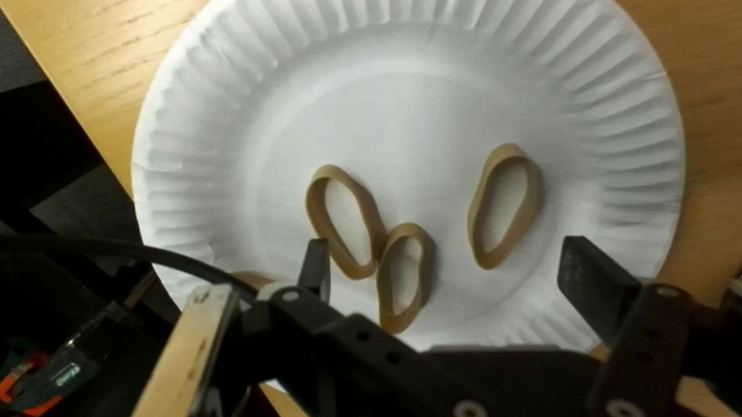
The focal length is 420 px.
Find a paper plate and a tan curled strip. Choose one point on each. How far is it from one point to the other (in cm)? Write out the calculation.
Paper plate: pixel (379, 87), depth ≈ 16.7 cm
Tan curled strip: pixel (506, 157), depth ≈ 17.2 cm
Difference across the image ≈ 5.8 cm
Depth difference = 17.2 − 16.7 = 0.5 cm
Straight-line distance = √(difference across the image² + depth difference²) = √(5.8² + 0.5²) = 5.8 cm
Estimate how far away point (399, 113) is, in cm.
17.1
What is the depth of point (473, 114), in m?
0.170
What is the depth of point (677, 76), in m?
0.162
